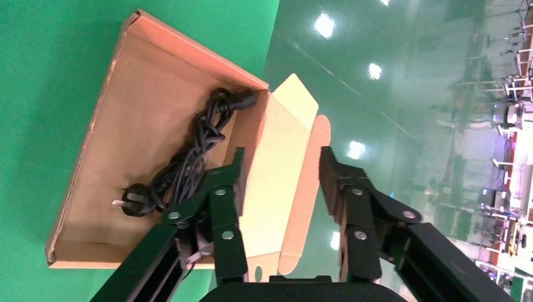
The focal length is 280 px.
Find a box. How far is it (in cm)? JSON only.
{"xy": [165, 73], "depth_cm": 33.0}
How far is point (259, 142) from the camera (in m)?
0.380
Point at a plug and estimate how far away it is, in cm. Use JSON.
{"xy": [137, 204], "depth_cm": 31.3}
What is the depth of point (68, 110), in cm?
26.6
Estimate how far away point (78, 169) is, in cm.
26.5
